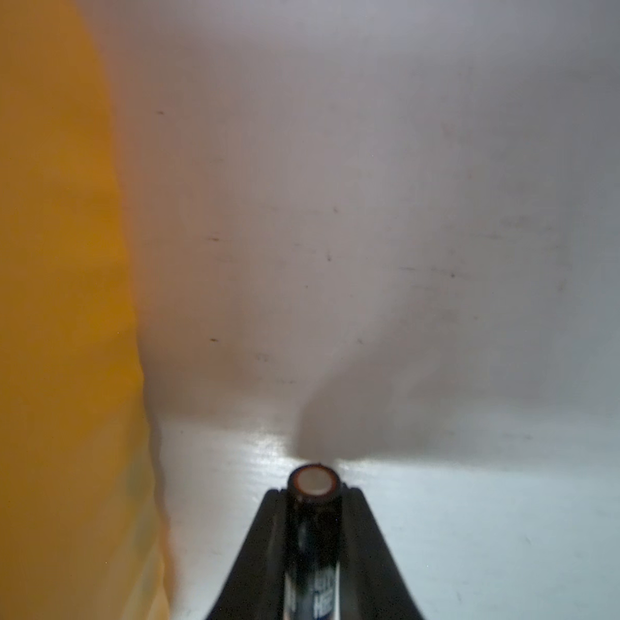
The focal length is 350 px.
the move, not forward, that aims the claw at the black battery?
Right 1 mm / up 16 mm
